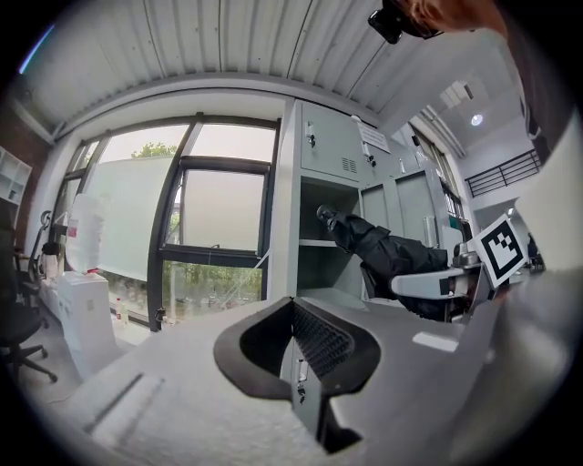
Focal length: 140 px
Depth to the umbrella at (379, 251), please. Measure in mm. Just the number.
195
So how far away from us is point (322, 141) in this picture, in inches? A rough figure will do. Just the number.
20
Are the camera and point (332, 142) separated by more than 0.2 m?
Yes
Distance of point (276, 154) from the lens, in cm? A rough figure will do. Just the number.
123
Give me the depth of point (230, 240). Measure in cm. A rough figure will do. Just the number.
115
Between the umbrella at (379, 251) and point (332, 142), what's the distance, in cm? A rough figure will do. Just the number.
52
